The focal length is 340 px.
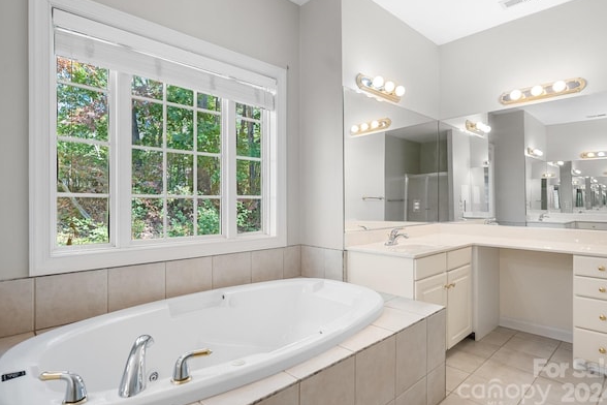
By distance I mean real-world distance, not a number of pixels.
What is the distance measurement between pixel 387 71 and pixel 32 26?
243cm

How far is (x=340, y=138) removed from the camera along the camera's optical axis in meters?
2.56

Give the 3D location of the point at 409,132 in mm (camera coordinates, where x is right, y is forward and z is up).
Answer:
(989, 3192, 651)

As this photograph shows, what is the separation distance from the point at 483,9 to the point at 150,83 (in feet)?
8.90

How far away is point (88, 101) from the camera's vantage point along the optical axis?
1934mm

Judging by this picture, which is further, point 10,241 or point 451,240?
point 451,240

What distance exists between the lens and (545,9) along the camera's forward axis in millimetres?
2814

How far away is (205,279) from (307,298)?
2.20ft

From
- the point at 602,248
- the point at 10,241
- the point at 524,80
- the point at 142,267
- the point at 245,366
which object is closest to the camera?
the point at 245,366

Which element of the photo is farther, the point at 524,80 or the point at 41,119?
the point at 524,80

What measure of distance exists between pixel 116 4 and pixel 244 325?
6.40ft

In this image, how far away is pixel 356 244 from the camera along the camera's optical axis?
2.64m

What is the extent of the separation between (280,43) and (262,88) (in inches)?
16.5

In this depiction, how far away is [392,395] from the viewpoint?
5.18ft

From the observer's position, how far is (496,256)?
3.07 metres

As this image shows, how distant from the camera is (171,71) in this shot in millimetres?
2114

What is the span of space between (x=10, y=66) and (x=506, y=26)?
361 cm

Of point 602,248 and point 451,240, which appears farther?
point 451,240

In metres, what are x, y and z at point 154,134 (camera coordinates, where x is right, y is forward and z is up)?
(-0.93, 2.16, 0.42)

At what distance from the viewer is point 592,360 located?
2215 mm

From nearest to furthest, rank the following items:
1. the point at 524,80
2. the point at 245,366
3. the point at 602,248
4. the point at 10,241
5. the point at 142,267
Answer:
1. the point at 245,366
2. the point at 10,241
3. the point at 142,267
4. the point at 602,248
5. the point at 524,80

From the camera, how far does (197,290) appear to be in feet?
7.23

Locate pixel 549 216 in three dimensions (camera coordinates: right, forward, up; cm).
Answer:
(205, 284, -12)
